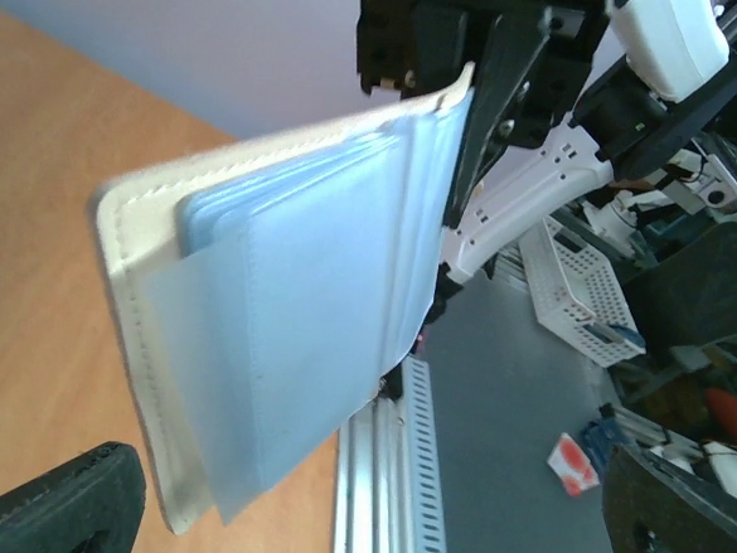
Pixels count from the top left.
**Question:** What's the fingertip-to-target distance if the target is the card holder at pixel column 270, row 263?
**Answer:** ~4.5 centimeters

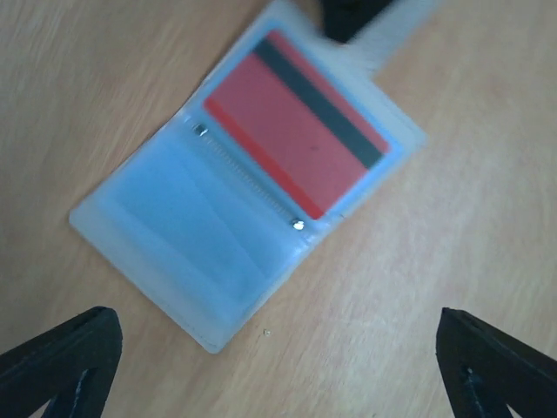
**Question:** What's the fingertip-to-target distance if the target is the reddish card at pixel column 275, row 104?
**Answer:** ~12.6 centimeters

